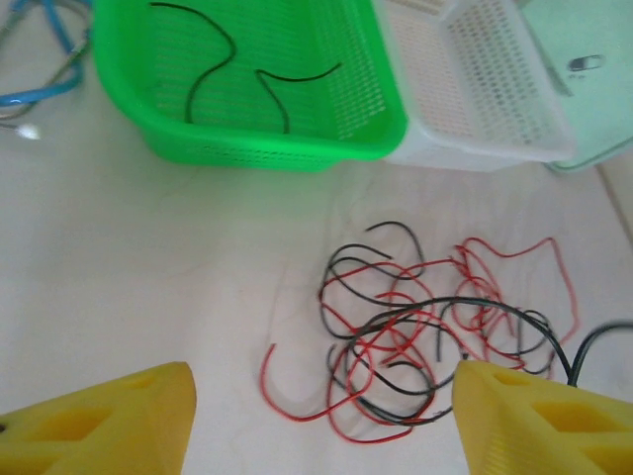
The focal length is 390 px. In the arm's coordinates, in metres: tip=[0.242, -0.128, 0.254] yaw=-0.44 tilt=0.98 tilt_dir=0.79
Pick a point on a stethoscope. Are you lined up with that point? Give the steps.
Stethoscope: pixel (25, 99)
Where the gripper would land, going straight down: (180, 410)
Error right in the picture ≈ -0.152 m
Error up in the picture ≈ 0.217 m
Picture right, in the arm's axes = (cos(yaw), sin(yaw)) = (cos(-0.44), sin(-0.44)) = (0.905, -0.426)
Picture up, in the arm's axes = (-sin(yaw), cos(yaw)) = (0.426, 0.905)
Move = error right × picture right + error up × picture up = -0.152 × (0.905, -0.426) + 0.217 × (0.426, 0.905) = (-0.045, 0.261) m
Goal = tip + move = (0.242, -0.128) + (-0.045, 0.261) = (0.197, 0.133) m
Distance to move = √((-0.045)² + 0.261²) = 0.265 m
Lined up (within 0.02 m)? 0.265 ≥ 0.02, so no
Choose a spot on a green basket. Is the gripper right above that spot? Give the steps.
Green basket: pixel (156, 49)
Where the gripper would land, going straight down: (180, 410)
Error right in the picture ≈ -0.073 m
Error up in the picture ≈ 0.328 m
Picture right, in the arm's axes = (cos(yaw), sin(yaw)) = (cos(-0.44), sin(-0.44)) = (0.905, -0.426)
Picture up, in the arm's axes = (-sin(yaw), cos(yaw)) = (0.426, 0.905)
Move = error right × picture right + error up × picture up = -0.073 × (0.905, -0.426) + 0.328 × (0.426, 0.905) = (0.074, 0.328) m
Goal = tip + move = (0.242, -0.128) + (0.074, 0.328) = (0.316, 0.200) m
Distance to move = √(0.074² + 0.328²) = 0.336 m
Lined up (within 0.02 m)? 0.336 ≥ 0.02, so no
